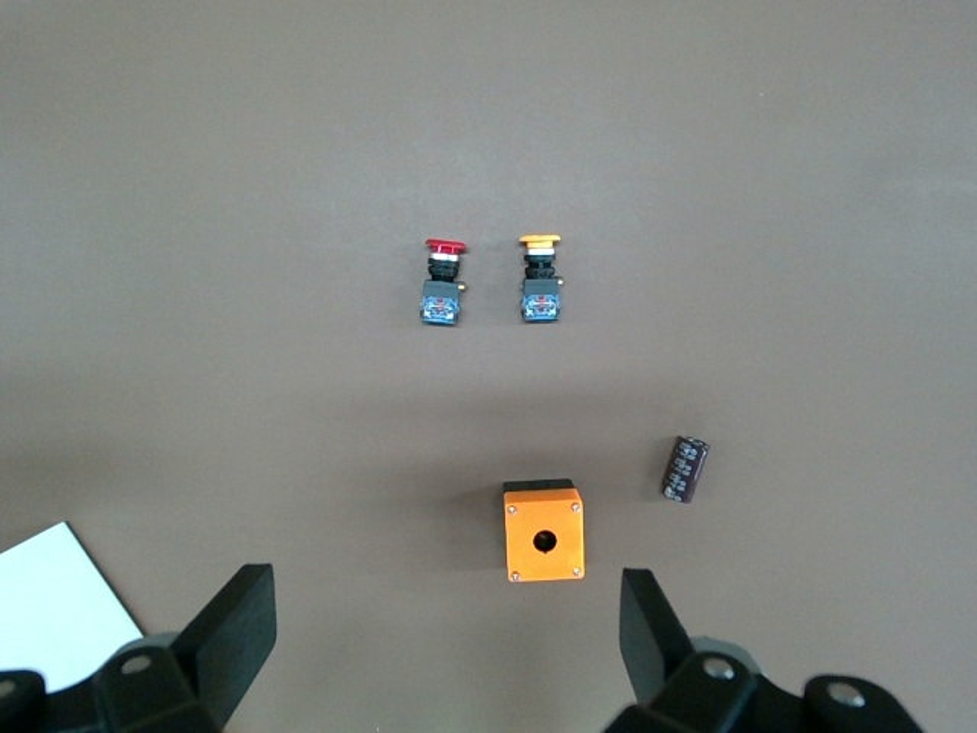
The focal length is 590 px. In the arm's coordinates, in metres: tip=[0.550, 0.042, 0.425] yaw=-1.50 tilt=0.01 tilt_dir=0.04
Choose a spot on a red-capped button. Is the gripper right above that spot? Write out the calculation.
Red-capped button: at (444, 281)
Where the gripper would land: (477, 383)
Offset right in the picture ≈ -0.029 m
Offset up in the picture ≈ 0.100 m
Picture right, in the arm's axes = (cos(yaw), sin(yaw)) = (cos(-1.50), sin(-1.50)) = (0.071, -0.997)
Picture up, in the arm's axes = (-sin(yaw), cos(yaw)) = (0.997, 0.071)
Move = offset right × picture right + offset up × picture up = -0.029 × (0.071, -0.997) + 0.100 × (0.997, 0.071) = (0.098, 0.036) m
Goal = tip + move = (0.550, 0.042) + (0.098, 0.036) = (0.648, 0.078) m
Distance to move = √(0.098² + 0.036²) = 0.104 m
Lined up (within 0.02 m)? 0.104 ≥ 0.02, so no
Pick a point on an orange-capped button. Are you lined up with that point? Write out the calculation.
Orange-capped button: at (538, 278)
Where the gripper would land: (477, 383)
Offset right in the picture ≈ 0.058 m
Offset up in the picture ≈ 0.102 m
Picture right, in the arm's axes = (cos(yaw), sin(yaw)) = (cos(-1.50), sin(-1.50)) = (0.071, -0.997)
Picture up, in the arm's axes = (-sin(yaw), cos(yaw)) = (0.997, 0.071)
Move = offset right × picture right + offset up × picture up = 0.058 × (0.071, -0.997) + 0.102 × (0.997, 0.071) = (0.106, -0.051) m
Goal = tip + move = (0.550, 0.042) + (0.106, -0.051) = (0.656, -0.009) m
Distance to move = √(0.106² + (-0.051)²) = 0.118 m
Lined up (within 0.02 m)? 0.118 ≥ 0.02, so no
